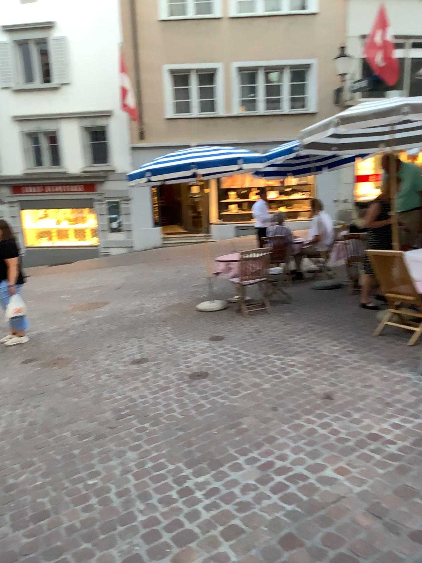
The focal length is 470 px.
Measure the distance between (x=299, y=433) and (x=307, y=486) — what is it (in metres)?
0.57

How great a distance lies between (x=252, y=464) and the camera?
8.71 feet

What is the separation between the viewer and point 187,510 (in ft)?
7.62

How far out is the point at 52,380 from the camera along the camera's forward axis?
4.49 meters

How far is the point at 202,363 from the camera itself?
14.8 ft

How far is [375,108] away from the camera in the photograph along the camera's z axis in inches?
168

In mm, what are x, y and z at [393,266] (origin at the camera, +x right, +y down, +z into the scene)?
(1788, -90, 4574)

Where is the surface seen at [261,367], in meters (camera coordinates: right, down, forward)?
(0.46, 0.83, 4.22)

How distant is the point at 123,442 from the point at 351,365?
2051 millimetres

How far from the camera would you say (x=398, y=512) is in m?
2.12

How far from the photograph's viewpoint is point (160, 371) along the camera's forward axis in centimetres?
439

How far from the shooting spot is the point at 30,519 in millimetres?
2395

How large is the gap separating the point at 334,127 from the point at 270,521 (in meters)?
3.64

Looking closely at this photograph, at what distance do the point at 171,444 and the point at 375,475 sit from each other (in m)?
1.25

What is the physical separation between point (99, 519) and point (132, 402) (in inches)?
56.3

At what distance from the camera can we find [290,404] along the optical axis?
3381mm

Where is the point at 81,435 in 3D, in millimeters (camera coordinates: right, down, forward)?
(-899, 1117, 3273)
